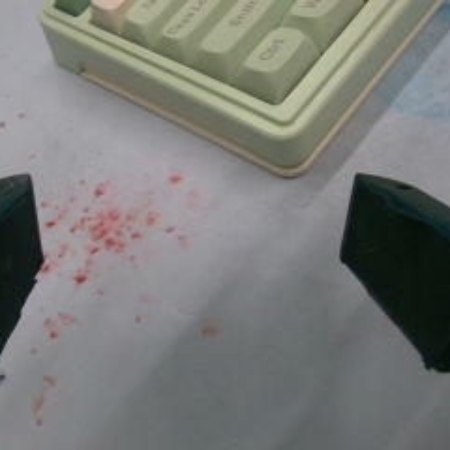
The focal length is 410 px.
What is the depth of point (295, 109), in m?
0.120
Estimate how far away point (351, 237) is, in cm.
9.9
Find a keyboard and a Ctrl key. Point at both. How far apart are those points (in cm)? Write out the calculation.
Keyboard: pixel (257, 70), depth ≈ 12.2 cm
Ctrl key: pixel (282, 59), depth ≈ 12.0 cm
Offset across the image ≈ 0.8 cm
Depth offset = 12.2 − 12.0 = 0.2 cm
Total distance = √(offset across the image² + depth offset²) = √(0.8² + 0.2²) = 0.8 cm
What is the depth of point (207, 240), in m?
0.136
